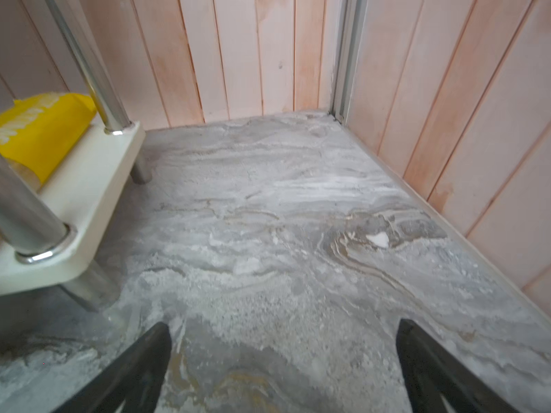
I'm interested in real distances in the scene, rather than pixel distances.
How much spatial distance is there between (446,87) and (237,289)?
1.054 ft

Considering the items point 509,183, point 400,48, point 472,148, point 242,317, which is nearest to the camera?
point 242,317

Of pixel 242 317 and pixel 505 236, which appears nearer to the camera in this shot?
pixel 242 317

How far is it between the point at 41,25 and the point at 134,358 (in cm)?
48.6

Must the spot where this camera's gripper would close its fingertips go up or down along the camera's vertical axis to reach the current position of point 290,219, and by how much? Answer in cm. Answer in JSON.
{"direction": "up", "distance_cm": 3.6}

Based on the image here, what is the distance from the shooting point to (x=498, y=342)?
0.161 metres

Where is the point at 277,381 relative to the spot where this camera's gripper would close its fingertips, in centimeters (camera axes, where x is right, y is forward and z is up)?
(0.1, 5.5, -5.7)

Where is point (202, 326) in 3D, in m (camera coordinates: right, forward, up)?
(-0.054, 0.175, -0.084)

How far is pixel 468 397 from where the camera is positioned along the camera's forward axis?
6.0 centimetres

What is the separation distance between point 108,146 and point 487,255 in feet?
1.370

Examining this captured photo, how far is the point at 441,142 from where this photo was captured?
29.0 centimetres

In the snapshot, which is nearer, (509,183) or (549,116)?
(549,116)

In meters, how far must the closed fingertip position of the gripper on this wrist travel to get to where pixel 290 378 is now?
0.079

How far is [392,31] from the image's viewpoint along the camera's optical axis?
330 millimetres

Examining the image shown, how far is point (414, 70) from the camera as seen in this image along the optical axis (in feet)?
1.011

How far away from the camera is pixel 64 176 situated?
0.201 metres

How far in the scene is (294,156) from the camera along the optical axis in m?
0.341

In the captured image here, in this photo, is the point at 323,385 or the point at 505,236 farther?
the point at 505,236

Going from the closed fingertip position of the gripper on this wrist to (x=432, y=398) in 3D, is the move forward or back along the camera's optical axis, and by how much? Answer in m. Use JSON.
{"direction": "back", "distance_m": 0.017}

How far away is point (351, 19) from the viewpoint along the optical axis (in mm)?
383

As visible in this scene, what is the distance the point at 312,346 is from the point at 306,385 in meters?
0.022

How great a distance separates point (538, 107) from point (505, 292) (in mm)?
155

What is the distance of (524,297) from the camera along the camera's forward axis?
0.205m

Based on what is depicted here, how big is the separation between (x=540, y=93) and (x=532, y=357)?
0.201 m

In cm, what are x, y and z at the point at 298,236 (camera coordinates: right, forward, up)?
(2.3, 23.3, -2.9)

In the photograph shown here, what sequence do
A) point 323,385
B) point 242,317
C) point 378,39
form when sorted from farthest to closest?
1. point 378,39
2. point 242,317
3. point 323,385

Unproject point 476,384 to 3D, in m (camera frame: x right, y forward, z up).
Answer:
(0.054, 0.061, -0.044)
